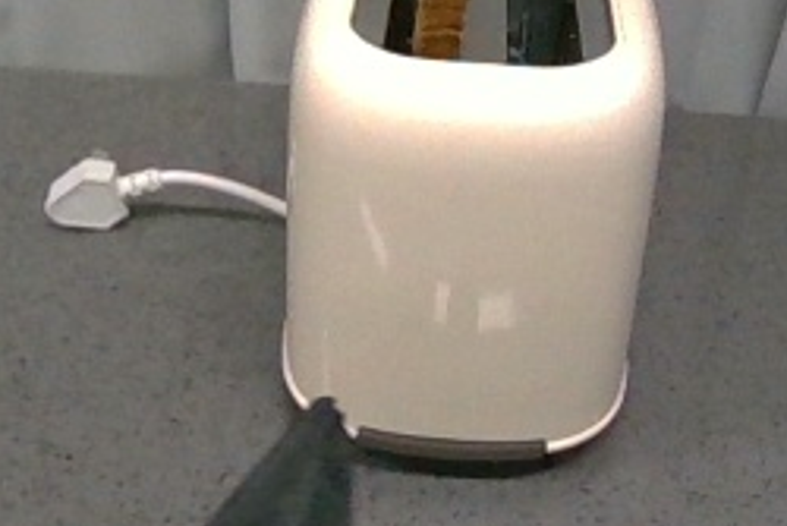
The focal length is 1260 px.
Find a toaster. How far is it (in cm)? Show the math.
Position in the image: (470, 193)
Opposite edges: (291, 156), (653, 170)
Size in pixels = sqrt((653 - 291)^2 + (170 - 156)^2) = 362 px
True size: about 12.1 cm
Distance = focal length * true size / size in pixels = 1260 * 12.1 / 362 = 42.1 cm
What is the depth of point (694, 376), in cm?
53.4
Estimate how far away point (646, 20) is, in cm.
44.8
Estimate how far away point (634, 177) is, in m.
0.419
